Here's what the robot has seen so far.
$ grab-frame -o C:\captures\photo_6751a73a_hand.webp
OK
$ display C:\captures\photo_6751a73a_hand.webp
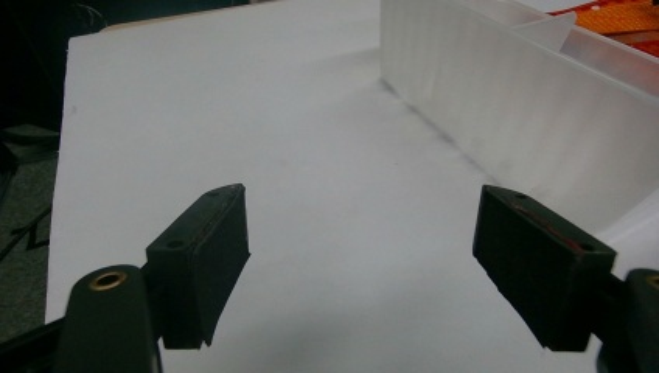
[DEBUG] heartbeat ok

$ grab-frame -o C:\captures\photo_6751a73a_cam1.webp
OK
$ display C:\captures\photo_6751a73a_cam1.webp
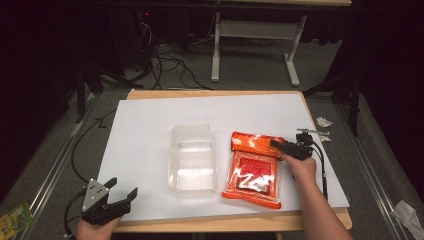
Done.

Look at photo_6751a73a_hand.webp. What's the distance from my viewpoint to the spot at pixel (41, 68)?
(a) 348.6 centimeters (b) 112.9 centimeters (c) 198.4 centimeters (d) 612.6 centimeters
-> (b) 112.9 centimeters
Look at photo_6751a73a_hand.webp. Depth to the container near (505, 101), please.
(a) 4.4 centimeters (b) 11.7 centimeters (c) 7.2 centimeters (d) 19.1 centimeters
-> (d) 19.1 centimeters
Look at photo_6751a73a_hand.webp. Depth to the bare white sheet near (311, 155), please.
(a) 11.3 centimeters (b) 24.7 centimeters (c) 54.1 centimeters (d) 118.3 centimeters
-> (b) 24.7 centimeters
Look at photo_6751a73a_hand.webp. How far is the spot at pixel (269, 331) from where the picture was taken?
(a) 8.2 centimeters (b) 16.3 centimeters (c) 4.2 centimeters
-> (b) 16.3 centimeters
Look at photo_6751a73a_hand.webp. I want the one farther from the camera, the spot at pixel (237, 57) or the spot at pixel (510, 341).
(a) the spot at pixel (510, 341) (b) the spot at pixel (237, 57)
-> (b) the spot at pixel (237, 57)
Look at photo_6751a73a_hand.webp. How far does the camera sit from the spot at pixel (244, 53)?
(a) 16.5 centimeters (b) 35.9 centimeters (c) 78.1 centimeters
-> (b) 35.9 centimeters
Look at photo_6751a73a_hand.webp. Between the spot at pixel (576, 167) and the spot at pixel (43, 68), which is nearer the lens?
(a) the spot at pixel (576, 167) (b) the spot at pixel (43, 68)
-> (a) the spot at pixel (576, 167)
